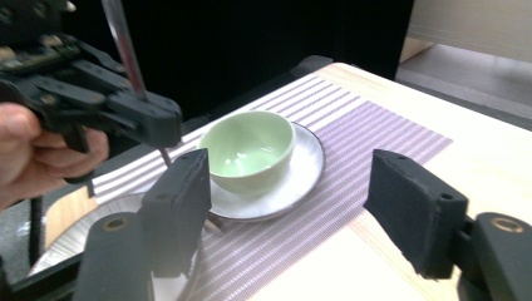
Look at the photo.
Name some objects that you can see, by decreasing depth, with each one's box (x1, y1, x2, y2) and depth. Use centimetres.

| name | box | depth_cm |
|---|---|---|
| light green bowl | [198, 112, 296, 194] | 38.9 |
| white plate | [211, 124, 325, 221] | 36.5 |
| white plate | [29, 193, 200, 300] | 31.0 |
| striped placemat | [94, 75, 450, 300] | 29.6 |

